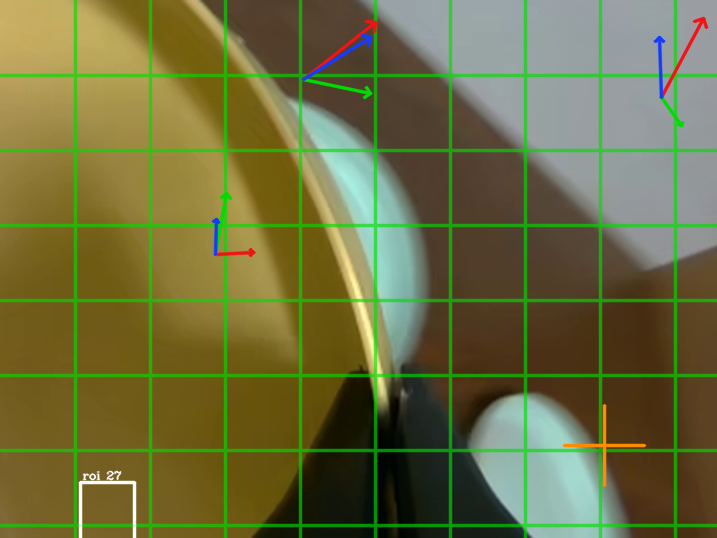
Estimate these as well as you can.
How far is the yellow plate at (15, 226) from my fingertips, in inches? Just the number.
3.8
